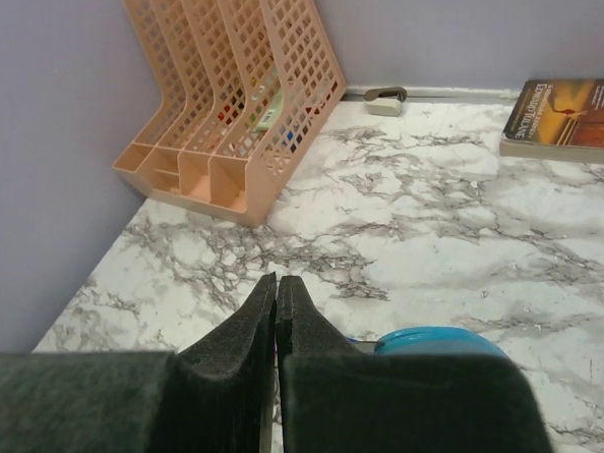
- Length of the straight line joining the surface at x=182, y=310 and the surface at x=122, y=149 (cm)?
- Roughly 38.1 cm in a straight line.
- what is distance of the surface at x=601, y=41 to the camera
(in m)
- 0.475 m, roughly.
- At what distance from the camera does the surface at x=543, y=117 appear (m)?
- Close to 0.498 m.
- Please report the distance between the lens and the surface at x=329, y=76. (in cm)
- 69.0 cm from the camera.
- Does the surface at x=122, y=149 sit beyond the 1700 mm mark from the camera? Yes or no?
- no
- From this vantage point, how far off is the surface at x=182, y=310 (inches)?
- It's 23.2 in away.
